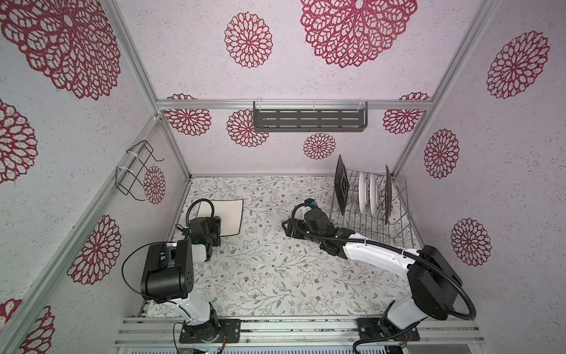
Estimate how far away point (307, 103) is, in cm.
92.6
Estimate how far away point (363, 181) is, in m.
1.00
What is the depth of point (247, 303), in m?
0.82
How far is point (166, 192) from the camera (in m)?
1.07
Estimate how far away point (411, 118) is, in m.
1.02
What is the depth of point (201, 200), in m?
0.80
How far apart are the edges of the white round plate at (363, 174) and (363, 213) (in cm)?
17.9
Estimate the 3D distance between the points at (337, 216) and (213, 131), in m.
0.72
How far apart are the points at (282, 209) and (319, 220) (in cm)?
46.5
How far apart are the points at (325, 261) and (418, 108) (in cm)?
78.8
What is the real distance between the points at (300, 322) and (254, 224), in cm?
45.5
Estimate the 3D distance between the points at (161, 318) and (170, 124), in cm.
81.5
